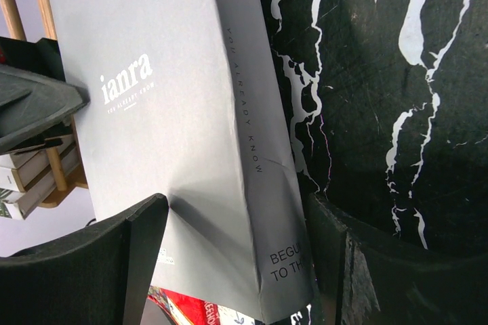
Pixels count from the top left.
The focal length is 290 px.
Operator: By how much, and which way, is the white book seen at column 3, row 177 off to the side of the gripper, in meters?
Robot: 0.34 m to the left
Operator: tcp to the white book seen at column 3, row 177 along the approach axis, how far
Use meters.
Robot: 0.17 m
